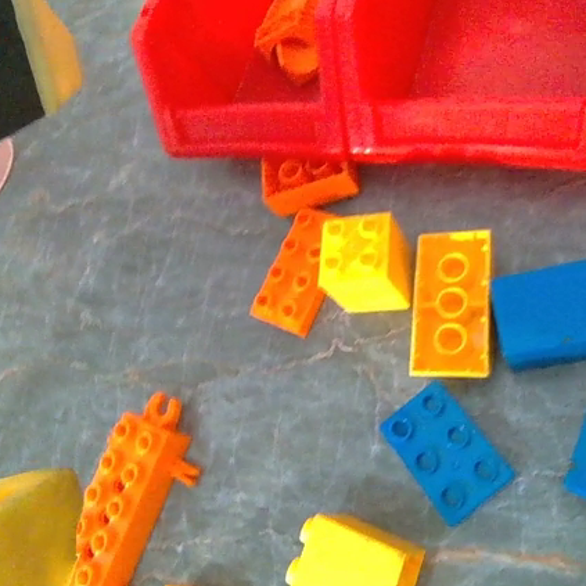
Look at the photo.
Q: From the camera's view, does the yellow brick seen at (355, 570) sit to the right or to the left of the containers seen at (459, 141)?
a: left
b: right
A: a
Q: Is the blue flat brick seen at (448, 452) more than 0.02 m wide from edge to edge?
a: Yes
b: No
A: a
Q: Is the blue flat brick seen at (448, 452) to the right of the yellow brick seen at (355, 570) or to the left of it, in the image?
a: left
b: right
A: b
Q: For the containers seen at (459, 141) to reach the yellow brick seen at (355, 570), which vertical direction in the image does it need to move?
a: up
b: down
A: b
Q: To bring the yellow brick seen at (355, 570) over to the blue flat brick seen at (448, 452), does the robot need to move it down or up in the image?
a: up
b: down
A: a
